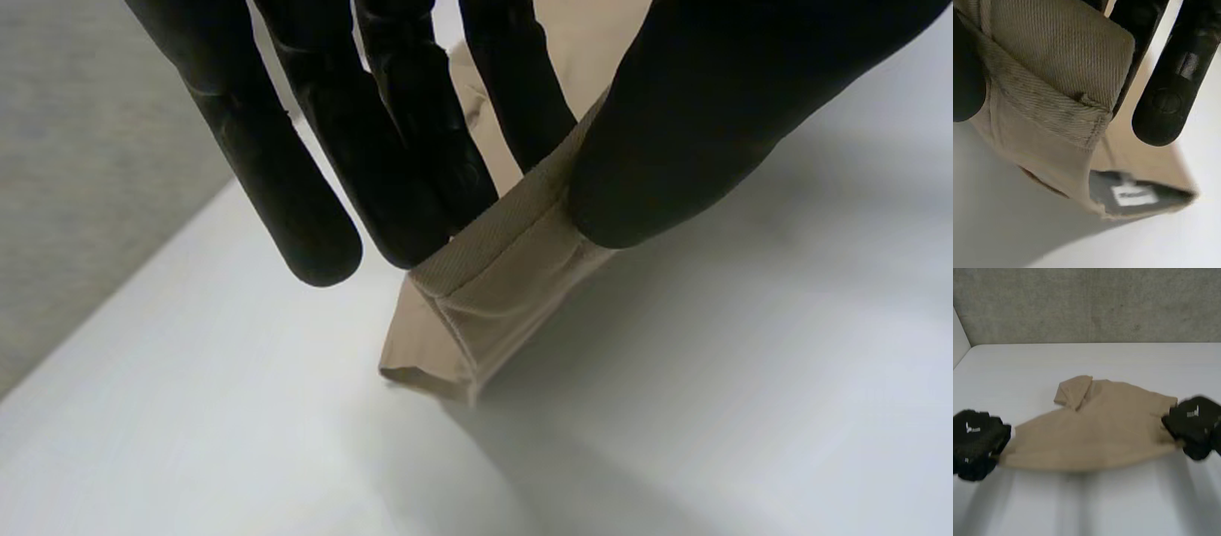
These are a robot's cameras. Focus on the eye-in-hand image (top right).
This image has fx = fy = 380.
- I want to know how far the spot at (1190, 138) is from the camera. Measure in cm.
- Its depth is about 48.8 cm.
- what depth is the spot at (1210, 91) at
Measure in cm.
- The spot at (1210, 91) sits about 60.3 cm away.
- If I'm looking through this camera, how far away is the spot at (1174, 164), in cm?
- Roughly 43.0 cm.
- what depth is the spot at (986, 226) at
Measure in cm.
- I'd say 25.3 cm.
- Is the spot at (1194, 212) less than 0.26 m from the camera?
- no
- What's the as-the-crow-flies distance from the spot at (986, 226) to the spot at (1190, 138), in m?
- It's about 0.310 m.
